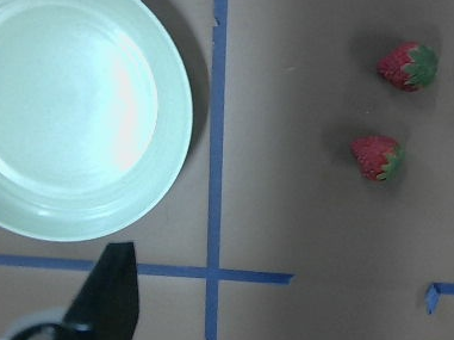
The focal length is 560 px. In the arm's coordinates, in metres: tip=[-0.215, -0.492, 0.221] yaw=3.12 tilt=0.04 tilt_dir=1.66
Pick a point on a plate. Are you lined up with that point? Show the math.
Plate: pixel (53, 98)
Spot straight below the gripper: (284, 94)
Gap right in the picture ~ -0.164 m
Gap up in the picture ~ -0.001 m
Picture right, in the arm's axes = (cos(yaw), sin(yaw)) = (cos(3.12), sin(3.12)) = (-1.000, 0.022)
Picture up, in the arm's axes = (-sin(yaw), cos(yaw)) = (-0.022, -1.000)
Move = gap right * picture right + gap up * picture up = -0.164 * (-1.000, 0.022) + (-0.001) * (-0.022, -1.000) = (0.164, -0.003) m
New position = tip + move = (-0.215, -0.492) + (0.164, -0.003) = (-0.051, -0.495) m
Length of the move = sqrt(0.164**2 + (-0.003)**2) = 0.164 m
Lined up (within 0.02 m)? 0.164 >= 0.02, so no
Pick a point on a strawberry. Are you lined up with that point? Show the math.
Strawberry: pixel (378, 153)
Spot straight below the gripper: (284, 94)
Gap right in the picture ~ 0.061 m
Gap up in the picture ~ -0.035 m
Picture right, in the arm's axes = (cos(yaw), sin(yaw)) = (cos(3.12), sin(3.12)) = (-1.000, 0.022)
Picture up, in the arm's axes = (-sin(yaw), cos(yaw)) = (-0.022, -1.000)
Move = gap right * picture right + gap up * picture up = 0.061 * (-1.000, 0.022) + (-0.035) * (-0.022, -1.000) = (-0.060, 0.036) m
New position = tip + move = (-0.215, -0.492) + (-0.060, 0.036) = (-0.275, -0.456) m
Length of the move = sqrt((-0.060)**2 + 0.036**2) = 0.070 m
Lined up (within 0.02 m)? 0.070 >= 0.02, so no
